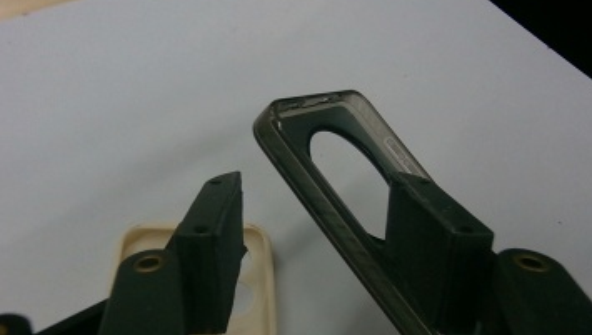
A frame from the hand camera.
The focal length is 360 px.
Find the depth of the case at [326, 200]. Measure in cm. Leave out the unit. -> 11
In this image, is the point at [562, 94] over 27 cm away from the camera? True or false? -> True.
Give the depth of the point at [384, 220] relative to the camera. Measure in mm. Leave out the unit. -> 239
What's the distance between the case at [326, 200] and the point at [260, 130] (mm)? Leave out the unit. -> 31
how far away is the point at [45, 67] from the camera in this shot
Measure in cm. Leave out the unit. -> 24
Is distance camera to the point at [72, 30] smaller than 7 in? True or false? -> False.
